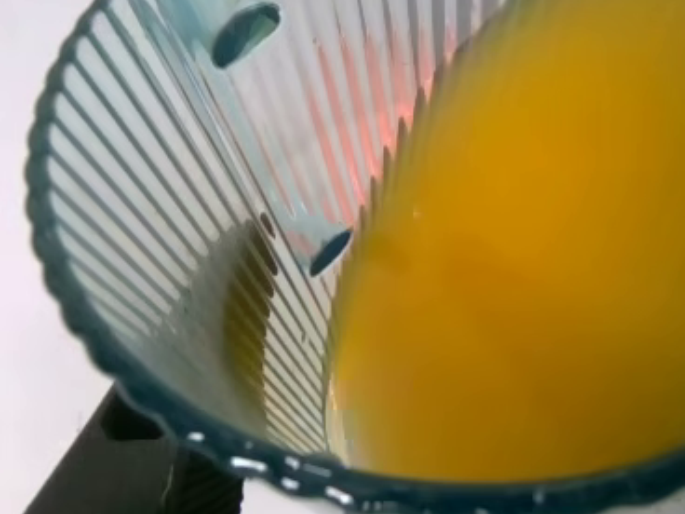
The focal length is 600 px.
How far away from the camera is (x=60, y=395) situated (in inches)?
15.89

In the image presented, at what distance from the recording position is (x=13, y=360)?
391mm

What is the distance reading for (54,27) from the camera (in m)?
0.344

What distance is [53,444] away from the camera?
41.1 cm

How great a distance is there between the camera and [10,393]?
15.56 inches
